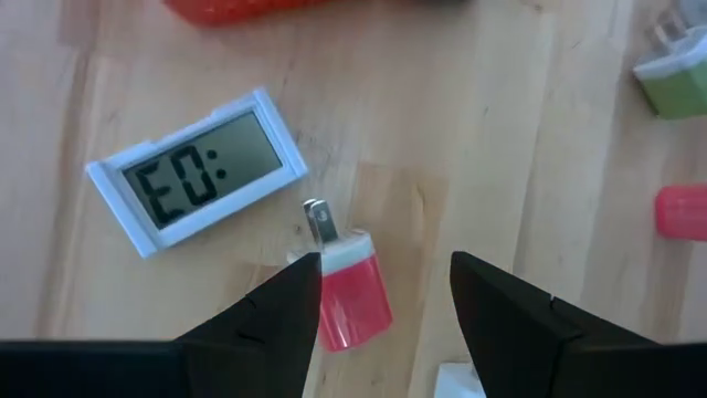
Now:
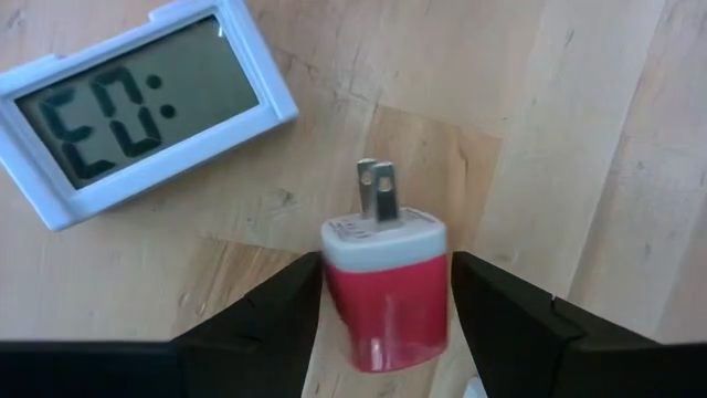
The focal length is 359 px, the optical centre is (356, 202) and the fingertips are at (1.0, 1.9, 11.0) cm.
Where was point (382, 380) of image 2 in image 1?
[372, 369]
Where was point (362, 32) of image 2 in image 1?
[346, 114]
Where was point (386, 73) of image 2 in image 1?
[363, 139]
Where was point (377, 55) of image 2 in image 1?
[356, 128]
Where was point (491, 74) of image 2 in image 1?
[434, 136]
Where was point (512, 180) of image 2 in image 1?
[457, 210]
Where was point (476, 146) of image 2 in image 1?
[429, 186]
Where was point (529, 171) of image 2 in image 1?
[468, 202]
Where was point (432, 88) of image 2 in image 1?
[395, 148]
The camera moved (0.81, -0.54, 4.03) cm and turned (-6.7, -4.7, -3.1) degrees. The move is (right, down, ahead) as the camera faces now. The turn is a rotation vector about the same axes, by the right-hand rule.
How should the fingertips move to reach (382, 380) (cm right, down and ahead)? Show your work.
In image 1: (372, 369)
Lens distortion: small
With the camera's turn undone = (372, 369) rotated by (6.7, 4.7, 3.1) degrees = (393, 323)
Parallax in y = 323 - 380 = -57 px
Pixels from centre = 323 - 202 = 121 px
Depth = (focal length × move down - pixels from centre × move ahead) / parallax = (359 × (-0.54) - 121 × 4.03) / (-57) = (-193.86 - 487.63) / (-57) = -681.49 / (-57) = 12.0 cm
Right of the camera = (x - centre x) × depth / focal length = (382 - 356) × 12.0 / 359 = 0.9 cm
Down from the camera = (y - centre y) × depth / focal length = (380 - 202) × 12.0 / 359 = 5.9 cm
From the fingertips = (right, down, depth) - fingertips = (0.9, 5.9, 12.0) - (1.0, 1.9, 11.0) = (-0.1, 4.0, 1.0) cm
Between the fingers? no
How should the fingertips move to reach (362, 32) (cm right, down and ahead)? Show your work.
In image 1: (346, 114)
Lens distortion: small
With the camera's turn undone = (346, 114) rotated by (6.7, 4.7, 3.1) degrees = (382, 68)
Parallax in y = 68 - 32 = 36 px
Pixels from centre = 68 - 202 = -134 px
Depth = (focal length × move down - pixels from centre × move ahead) / parallax = (359 × (-0.54) - (-134) × 4.03) / 36 = (-193.86 - (-540.02)) / 36 = 346.16 / 36 = 9.6 cm
Right of the camera = (x - centre x) × depth / focal length = (362 - 356) × 9.6 / 359 = 0.2 cm
Down from the camera = (y - centre y) × depth / focal length = (32 - 202) × 9.6 / 359 = -4.5 cm
From the fingertips = (right, down, depth) - fingertips = (0.2, -4.5, 9.6) - (1.0, 1.9, 11.0) = (-0.8, -6.4, -1.4) cm
Between the fingers? no
